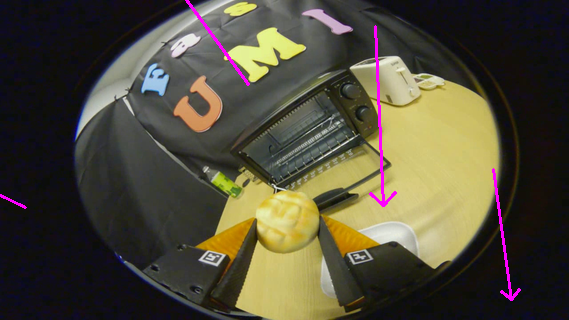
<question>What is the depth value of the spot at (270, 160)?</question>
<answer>around 0.405 m</answer>
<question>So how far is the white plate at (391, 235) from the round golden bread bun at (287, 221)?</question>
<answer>around 0.150 m</answer>
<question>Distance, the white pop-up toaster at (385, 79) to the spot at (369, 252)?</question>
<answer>around 0.411 m</answer>
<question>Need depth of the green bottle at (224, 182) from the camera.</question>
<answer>around 0.533 m</answer>
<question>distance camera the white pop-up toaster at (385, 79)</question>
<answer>around 0.240 m</answer>
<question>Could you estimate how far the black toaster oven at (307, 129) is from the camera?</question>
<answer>around 0.481 m</answer>
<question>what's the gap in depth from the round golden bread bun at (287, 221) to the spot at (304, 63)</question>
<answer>around 0.386 m</answer>
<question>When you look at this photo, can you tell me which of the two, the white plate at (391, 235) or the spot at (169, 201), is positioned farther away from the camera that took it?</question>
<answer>the spot at (169, 201)</answer>
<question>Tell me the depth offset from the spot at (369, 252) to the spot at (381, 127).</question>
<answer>around 0.254 m</answer>
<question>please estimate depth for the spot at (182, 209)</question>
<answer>around 0.663 m</answer>
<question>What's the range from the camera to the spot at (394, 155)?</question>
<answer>around 0.235 m</answer>
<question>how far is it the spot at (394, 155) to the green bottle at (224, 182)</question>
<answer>around 0.558 m</answer>
